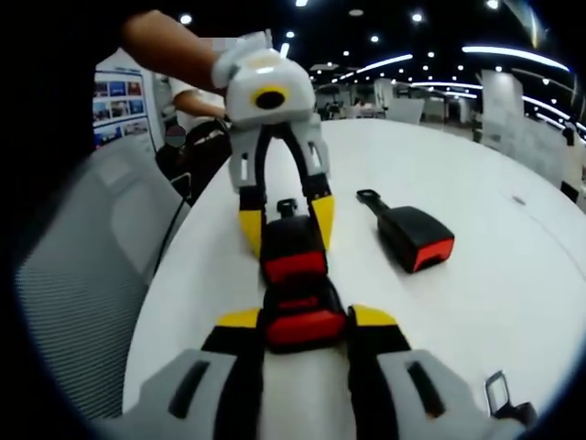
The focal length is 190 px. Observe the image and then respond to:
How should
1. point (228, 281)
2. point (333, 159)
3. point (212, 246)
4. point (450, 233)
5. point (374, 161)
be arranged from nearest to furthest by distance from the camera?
point (450, 233), point (228, 281), point (212, 246), point (374, 161), point (333, 159)

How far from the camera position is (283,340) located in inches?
3.84

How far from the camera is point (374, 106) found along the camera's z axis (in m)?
4.442

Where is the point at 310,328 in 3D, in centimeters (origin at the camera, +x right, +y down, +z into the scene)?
(0.6, 5.8, 9.7)

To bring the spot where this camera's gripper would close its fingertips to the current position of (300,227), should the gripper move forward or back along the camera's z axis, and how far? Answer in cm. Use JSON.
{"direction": "forward", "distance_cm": 4.6}

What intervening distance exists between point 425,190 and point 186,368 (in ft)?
1.099

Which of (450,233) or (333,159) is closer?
(450,233)

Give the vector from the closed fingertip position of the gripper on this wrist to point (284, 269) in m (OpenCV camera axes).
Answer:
(-0.015, -0.030, 0.011)

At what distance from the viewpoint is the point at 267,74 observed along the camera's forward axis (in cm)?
10.7

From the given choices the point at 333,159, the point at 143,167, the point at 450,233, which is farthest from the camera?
the point at 333,159

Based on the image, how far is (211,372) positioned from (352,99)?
643.7 centimetres

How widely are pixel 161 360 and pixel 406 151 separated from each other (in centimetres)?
62.1

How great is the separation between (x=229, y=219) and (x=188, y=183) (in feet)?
4.941

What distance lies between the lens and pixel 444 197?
23.0 cm

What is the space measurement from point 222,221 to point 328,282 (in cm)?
19.0

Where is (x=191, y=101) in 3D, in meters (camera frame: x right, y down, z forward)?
(-0.565, -0.645, 0.742)

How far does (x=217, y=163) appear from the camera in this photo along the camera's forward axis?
1033 mm

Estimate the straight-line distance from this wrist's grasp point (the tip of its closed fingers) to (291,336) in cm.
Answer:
3.0

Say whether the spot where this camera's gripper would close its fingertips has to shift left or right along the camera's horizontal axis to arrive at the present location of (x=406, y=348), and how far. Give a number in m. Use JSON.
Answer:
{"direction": "right", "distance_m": 0.040}

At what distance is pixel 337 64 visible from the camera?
13.686 feet

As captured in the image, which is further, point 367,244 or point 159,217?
point 159,217

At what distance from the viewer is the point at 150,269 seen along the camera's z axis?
19.9cm

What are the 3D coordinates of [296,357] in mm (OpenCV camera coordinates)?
(-2, 84, 101)

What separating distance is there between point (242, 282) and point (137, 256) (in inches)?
6.48

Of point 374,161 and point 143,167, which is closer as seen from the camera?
point 143,167

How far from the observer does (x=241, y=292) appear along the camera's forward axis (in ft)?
0.497

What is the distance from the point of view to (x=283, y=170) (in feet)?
1.327
